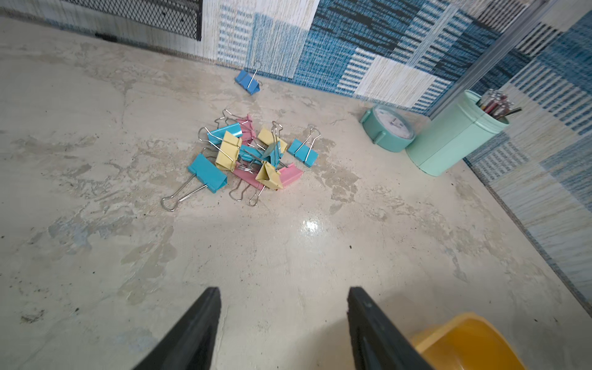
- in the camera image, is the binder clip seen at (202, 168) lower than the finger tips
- no
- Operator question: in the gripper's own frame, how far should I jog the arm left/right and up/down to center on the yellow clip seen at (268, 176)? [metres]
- 0.025 m left, 0.038 m down
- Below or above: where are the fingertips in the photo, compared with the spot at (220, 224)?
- below
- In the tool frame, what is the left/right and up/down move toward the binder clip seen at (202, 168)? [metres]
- 0.115 m left, 0.028 m down
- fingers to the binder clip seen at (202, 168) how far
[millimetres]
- around 230 mm
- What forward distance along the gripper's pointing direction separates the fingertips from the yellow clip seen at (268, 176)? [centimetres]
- around 19.6 cm
